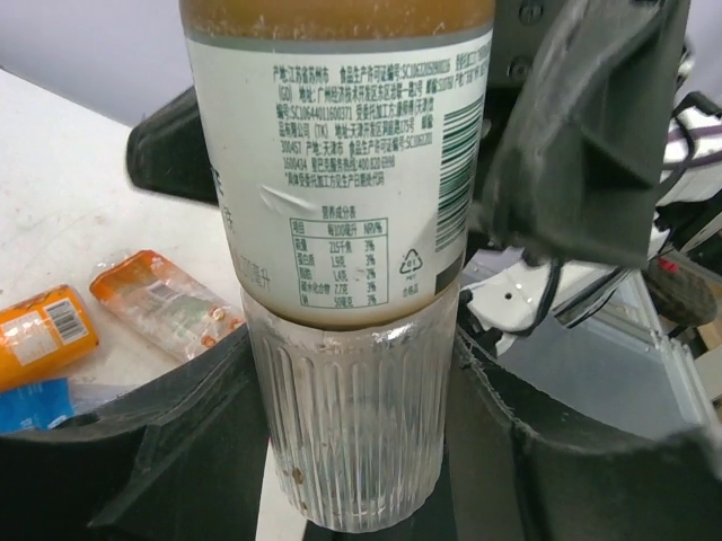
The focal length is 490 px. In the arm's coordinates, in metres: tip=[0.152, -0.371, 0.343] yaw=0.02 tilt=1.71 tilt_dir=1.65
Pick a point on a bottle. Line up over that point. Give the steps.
Bottle: at (35, 337)
Spot straight below the gripper: (356, 331)
Error right in the image: about -0.168 m
Error up in the image: about 0.144 m
Image right, in the arm's axes = (cos(yaw), sin(yaw)) = (cos(0.02), sin(0.02)) = (1.000, 0.020)
Image up, in the arm's axes = (-sin(yaw), cos(yaw)) = (-0.020, 1.000)
Move = error right * image right + error up * image up = -0.168 * (1.000, 0.020) + 0.144 * (-0.020, 1.000) = (-0.171, 0.141) m
Goal = tip + move = (0.152, -0.371) + (-0.171, 0.141) = (-0.019, -0.230) m
Length of the move = sqrt((-0.171)^2 + 0.141^2) = 0.222 m
Lined up before the move (within 0.02 m)? 0.222 >= 0.02, so no
